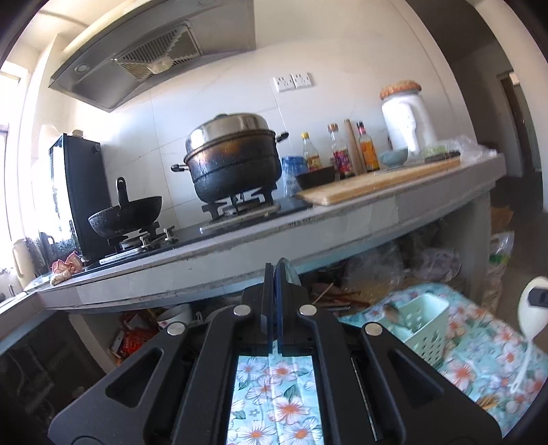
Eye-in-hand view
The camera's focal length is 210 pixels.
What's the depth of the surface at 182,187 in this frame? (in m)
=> Around 0.869 metres
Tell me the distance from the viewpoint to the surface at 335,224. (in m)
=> Around 0.346 metres
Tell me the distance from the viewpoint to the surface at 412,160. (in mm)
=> Around 645 millimetres
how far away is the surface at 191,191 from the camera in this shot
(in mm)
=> Around 873 millimetres
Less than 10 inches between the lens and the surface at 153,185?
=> No
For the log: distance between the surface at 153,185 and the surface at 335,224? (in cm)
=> Around 86.3 centimetres
